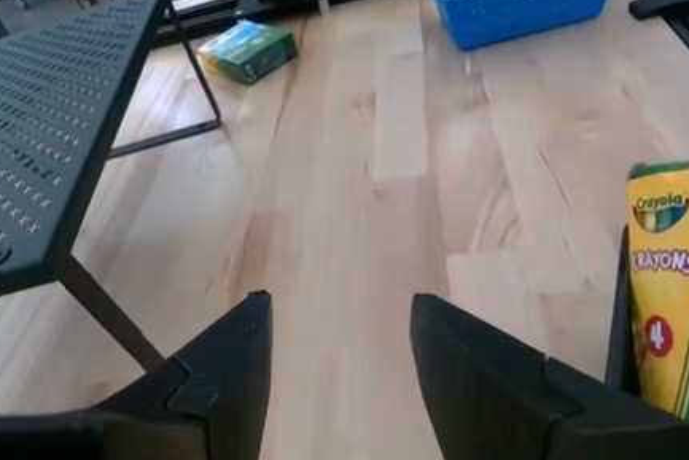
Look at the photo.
Query: Depth to the yellow box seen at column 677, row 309, please. I need it in inches.
Result: Roughly 7.3 in.
Query: Figure out whether the yellow box lies left or right of the hand.
Result: Right.
